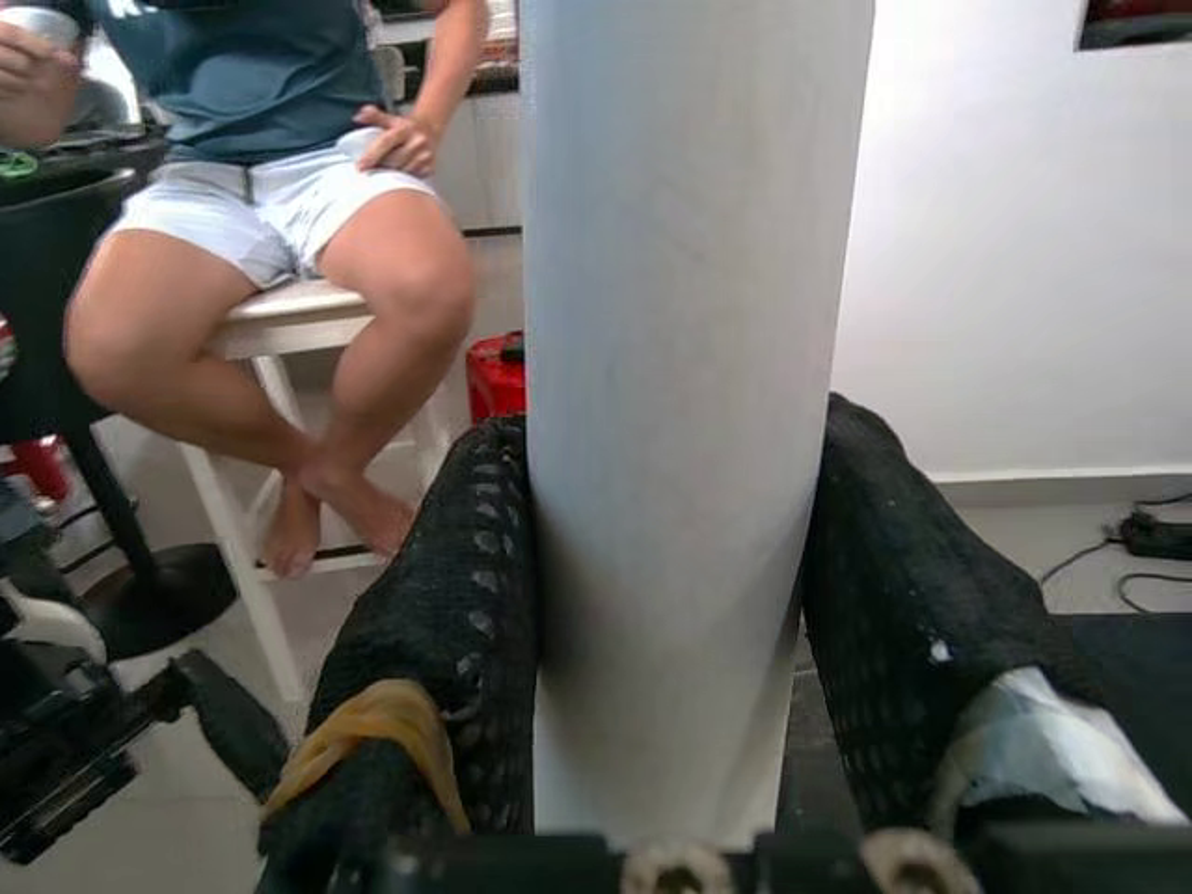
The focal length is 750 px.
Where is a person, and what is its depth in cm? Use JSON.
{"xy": [280, 170], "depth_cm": 95.8}
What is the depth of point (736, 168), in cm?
6.1
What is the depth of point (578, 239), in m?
0.07
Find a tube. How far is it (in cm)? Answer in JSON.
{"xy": [686, 371], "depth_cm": 6.6}
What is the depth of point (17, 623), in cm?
21.0
